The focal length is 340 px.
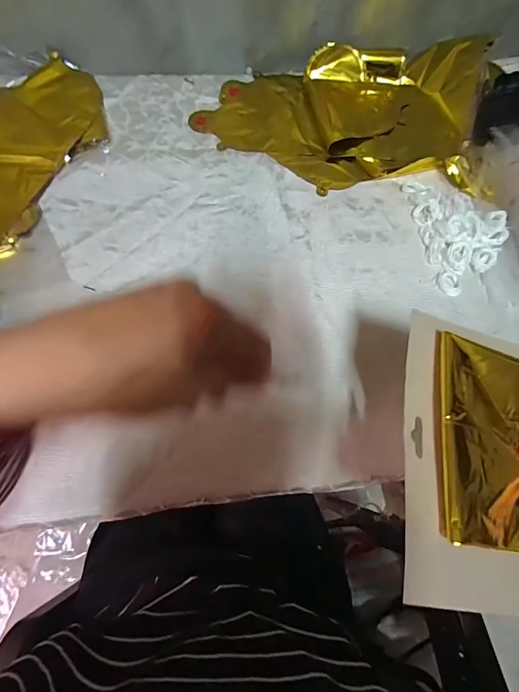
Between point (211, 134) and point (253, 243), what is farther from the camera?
point (211, 134)

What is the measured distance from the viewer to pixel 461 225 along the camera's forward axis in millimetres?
429

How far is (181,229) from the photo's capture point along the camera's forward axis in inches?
17.22

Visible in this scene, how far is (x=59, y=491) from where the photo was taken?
313mm

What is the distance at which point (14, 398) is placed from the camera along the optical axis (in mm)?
132

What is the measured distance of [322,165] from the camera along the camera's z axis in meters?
0.485

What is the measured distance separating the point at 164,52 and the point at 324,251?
0.385m

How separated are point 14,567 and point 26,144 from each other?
1.029 metres

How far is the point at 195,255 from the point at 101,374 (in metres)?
0.303

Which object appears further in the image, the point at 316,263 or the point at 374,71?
the point at 374,71

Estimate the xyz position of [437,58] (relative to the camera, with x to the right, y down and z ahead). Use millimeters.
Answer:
(261, -423, 506)

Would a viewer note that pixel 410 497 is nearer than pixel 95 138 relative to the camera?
Yes

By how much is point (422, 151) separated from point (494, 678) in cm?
65.1

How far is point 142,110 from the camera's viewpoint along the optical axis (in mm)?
497

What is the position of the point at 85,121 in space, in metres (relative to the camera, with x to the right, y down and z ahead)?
(-0.238, -0.308, 0.472)

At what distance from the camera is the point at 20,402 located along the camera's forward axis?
0.439ft

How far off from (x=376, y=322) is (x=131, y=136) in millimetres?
420

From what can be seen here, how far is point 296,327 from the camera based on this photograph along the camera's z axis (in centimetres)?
39.4

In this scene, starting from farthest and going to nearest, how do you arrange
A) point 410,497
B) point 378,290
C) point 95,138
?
point 95,138, point 378,290, point 410,497

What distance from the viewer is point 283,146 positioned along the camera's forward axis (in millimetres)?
488

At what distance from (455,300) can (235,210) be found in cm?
30.0

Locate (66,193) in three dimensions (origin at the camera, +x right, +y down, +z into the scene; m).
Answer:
(-0.247, -0.196, 0.441)

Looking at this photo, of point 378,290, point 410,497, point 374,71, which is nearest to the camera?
point 410,497
